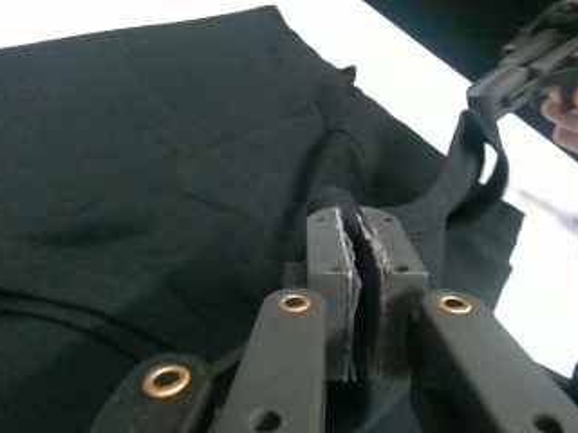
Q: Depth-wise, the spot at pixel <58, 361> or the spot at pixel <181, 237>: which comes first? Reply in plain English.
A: The spot at pixel <58, 361> is closer.
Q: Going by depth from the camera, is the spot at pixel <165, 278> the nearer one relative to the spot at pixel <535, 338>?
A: yes
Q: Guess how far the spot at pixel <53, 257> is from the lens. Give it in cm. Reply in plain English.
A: The camera is 16.5 centimeters from the spot at pixel <53, 257>.
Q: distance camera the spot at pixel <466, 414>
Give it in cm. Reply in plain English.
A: The depth is 5.3 centimeters.
